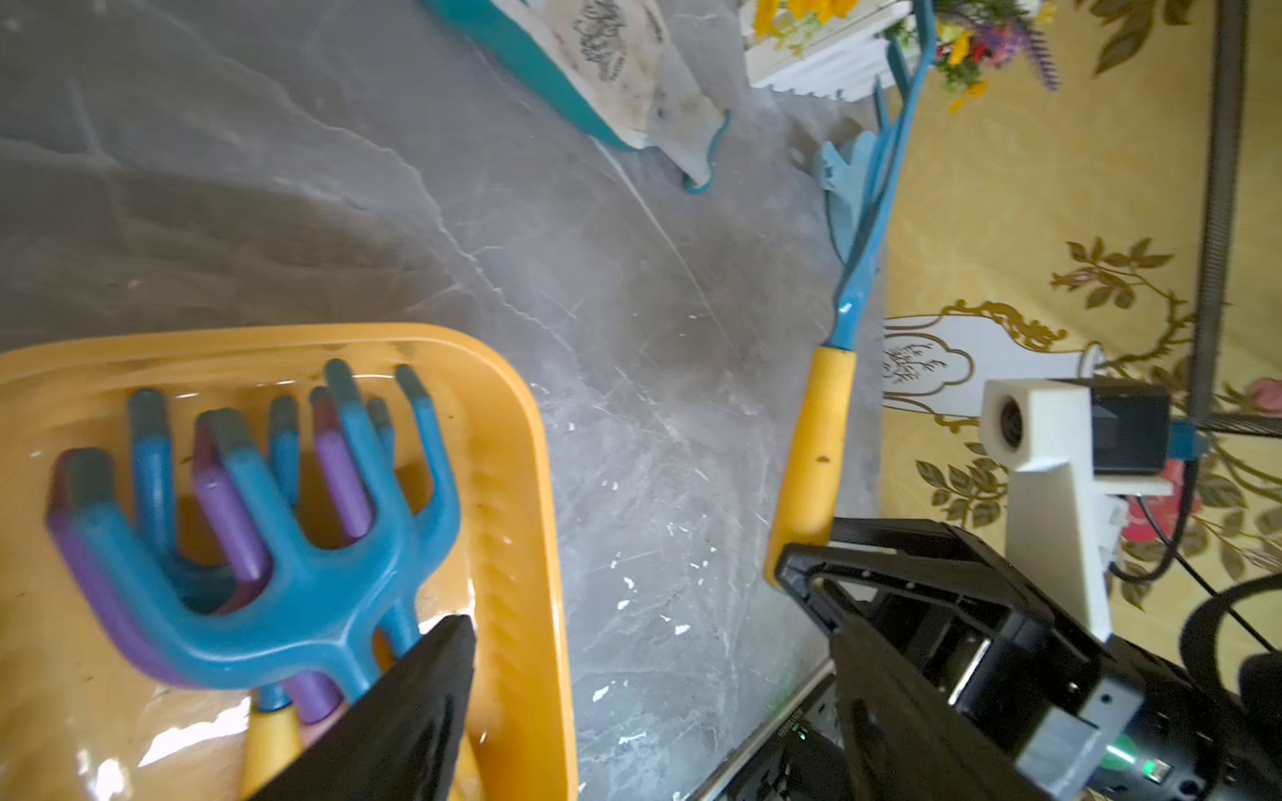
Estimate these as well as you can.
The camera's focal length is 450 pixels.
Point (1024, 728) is 21.1 cm above the table.
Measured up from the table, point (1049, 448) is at 21.0 cm.
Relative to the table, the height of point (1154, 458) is 23.6 cm.
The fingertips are 16.4 cm off the table.
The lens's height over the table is 23.2 cm.
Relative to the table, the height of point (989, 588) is 19.9 cm.
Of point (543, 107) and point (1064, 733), point (543, 107) is lower.
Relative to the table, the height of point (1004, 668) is 20.4 cm.
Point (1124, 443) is 22.9 cm above the table.
